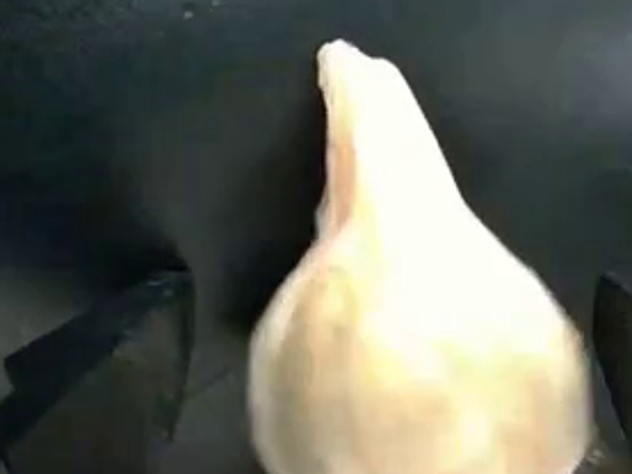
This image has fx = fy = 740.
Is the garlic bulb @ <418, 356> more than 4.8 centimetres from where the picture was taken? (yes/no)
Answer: yes
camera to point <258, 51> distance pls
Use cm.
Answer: 9.3 centimetres
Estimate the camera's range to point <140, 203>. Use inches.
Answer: 3.9 inches
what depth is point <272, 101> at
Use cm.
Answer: 9.7 centimetres
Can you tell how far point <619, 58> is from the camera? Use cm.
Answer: 11.2 centimetres
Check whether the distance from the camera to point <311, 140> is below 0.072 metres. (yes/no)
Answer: no
